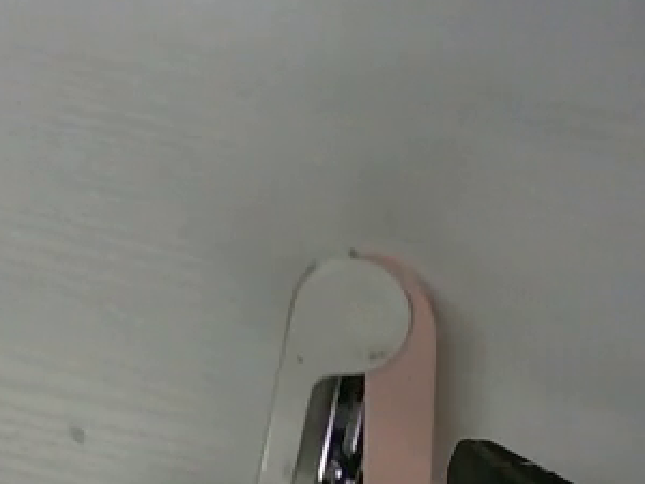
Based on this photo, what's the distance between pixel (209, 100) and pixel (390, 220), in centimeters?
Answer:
approx. 5.2 cm
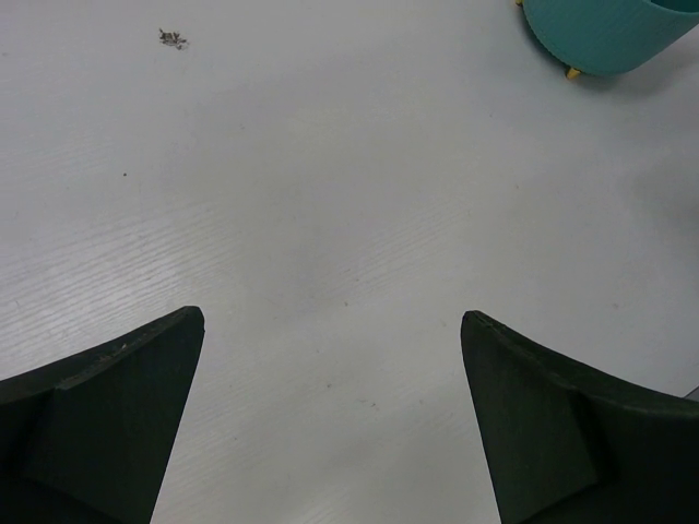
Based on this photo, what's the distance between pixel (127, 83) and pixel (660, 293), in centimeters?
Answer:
approx. 46.9 cm
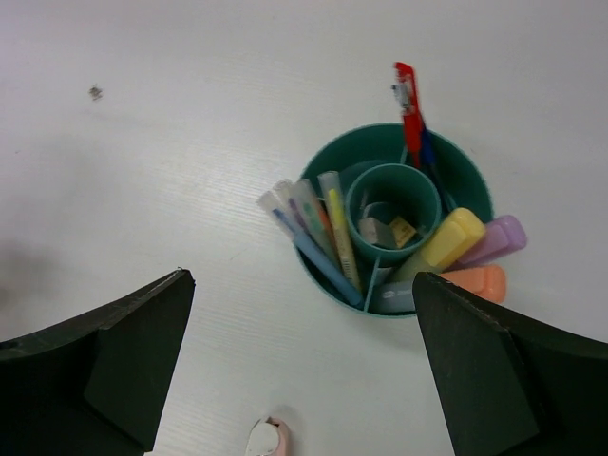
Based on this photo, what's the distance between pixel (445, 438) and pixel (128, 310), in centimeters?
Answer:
approx. 32.2 cm
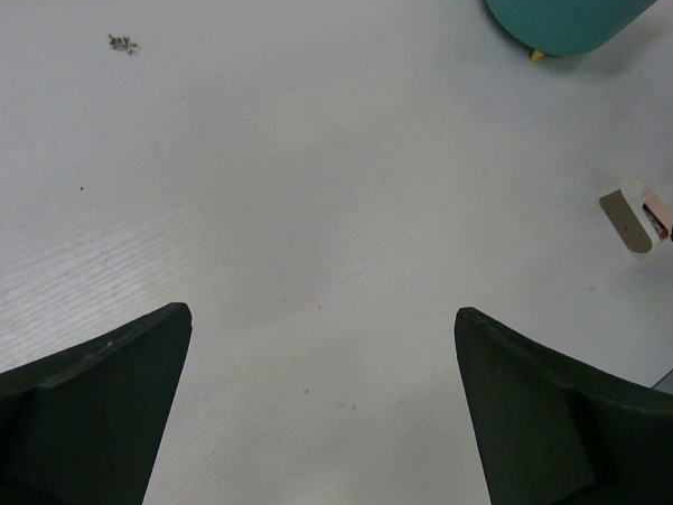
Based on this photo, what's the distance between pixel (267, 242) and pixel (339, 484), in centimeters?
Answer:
approx. 17.2 cm
